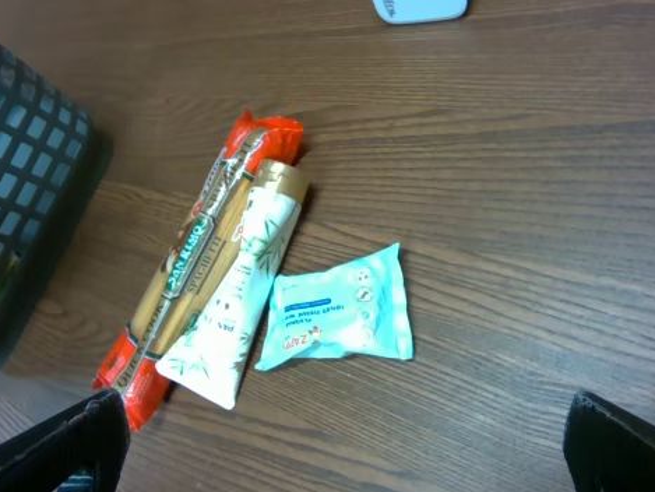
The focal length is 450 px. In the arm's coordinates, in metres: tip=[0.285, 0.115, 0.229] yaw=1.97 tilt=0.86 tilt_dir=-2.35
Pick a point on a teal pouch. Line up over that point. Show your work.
Teal pouch: at (337, 319)
Where the gripper would land: (488, 415)
Offset right in the image ≈ -0.101 m
Offset up in the image ≈ 0.067 m
Image right, in the arm's axes = (cos(yaw), sin(yaw)) = (cos(1.97), sin(1.97)) = (-0.389, 0.921)
Image up, in the arm's axes = (-sin(yaw), cos(yaw)) = (-0.921, -0.389)
Move = offset right * image right + offset up * image up = -0.101 * (-0.389, 0.921) + 0.067 * (-0.921, -0.389) = (-0.022, -0.119) m
New position = tip + move = (0.285, 0.115) + (-0.022, -0.119) = (0.263, -0.004) m
Distance to move = sqrt((-0.022)^2 + (-0.119)^2) = 0.121 m
Already lined up (within 0.02 m)? 0.121 >= 0.02, so no
